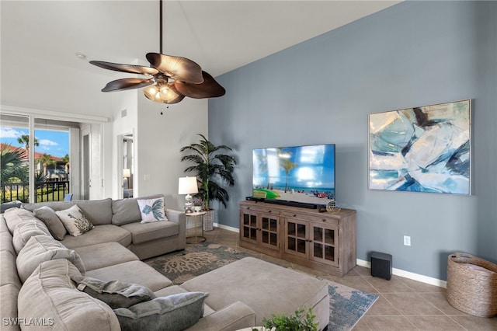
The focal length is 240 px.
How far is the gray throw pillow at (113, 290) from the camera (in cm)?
110.1
